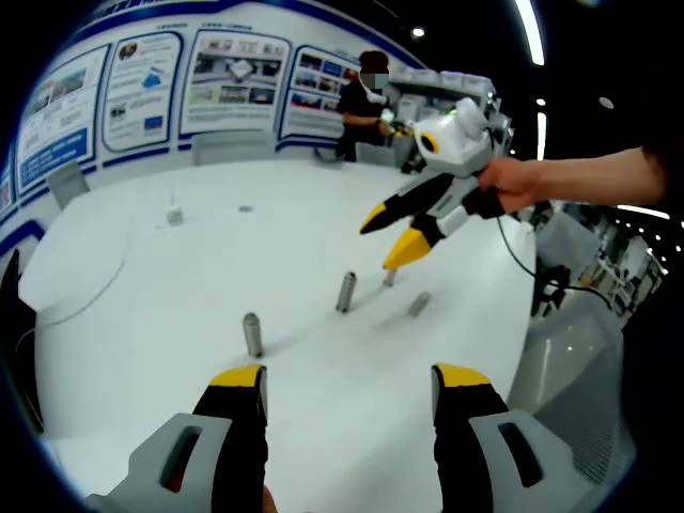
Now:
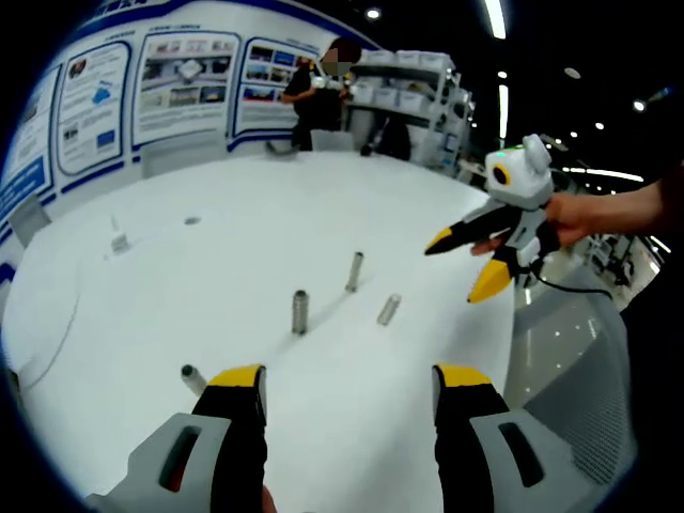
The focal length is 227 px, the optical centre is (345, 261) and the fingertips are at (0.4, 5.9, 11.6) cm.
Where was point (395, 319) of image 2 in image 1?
[424, 311]
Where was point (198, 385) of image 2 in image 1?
[256, 337]
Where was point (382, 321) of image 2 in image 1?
[412, 311]
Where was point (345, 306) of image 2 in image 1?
[382, 296]
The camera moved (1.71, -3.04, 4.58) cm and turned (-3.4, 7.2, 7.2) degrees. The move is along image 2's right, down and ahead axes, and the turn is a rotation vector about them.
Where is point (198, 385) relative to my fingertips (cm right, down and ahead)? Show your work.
Same point in image 1: (256, 337)
Lens distortion: too large to triangulate
Depth by eye ~ 12.5 cm
Right of the camera ~ -11.0 cm
Down from the camera ~ 9.3 cm
From the fingertips = (right, down, depth) - fingertips = (-11.0, 9.3, 12.5) - (0.4, 5.9, 11.6) = (-11.4, 3.4, 0.9) cm
If I closed now, would that point be between the fingertips? no
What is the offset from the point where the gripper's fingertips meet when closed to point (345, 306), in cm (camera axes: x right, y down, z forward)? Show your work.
Same point in image 1: (382, 296)
Lens distortion: small
Corrected for the turn = (382, 296) rotated by (3.4, -7.2, -7.2) degrees = (356, 279)
Parallax in y = 279 - 306 = -27 px
Pixels from centre = 279 - 261 = 18 px
Depth = (focal length * move down - pixels from centre * move ahead) / parallax = (227 * (-3.04) - 18 * 4.58) / (-27) = (-690.08 - 82.44) / (-27) = -772.52 / (-27) = 28.6 cm
Right of the camera = (x - centre x) * depth / focal length = (345 - 345) * 28.6 / 227 = 0.0 cm
Down from the camera = (y - centre y) * depth / focal length = (306 - 261) * 28.6 / 227 = 5.7 cm
From the fingertips = (right, down, depth) - fingertips = (0.0, 5.7, 28.6) - (0.4, 5.9, 11.6) = (-0.4, -0.2, 17.0) cm
If I closed now, would that point be between the fingertips? no
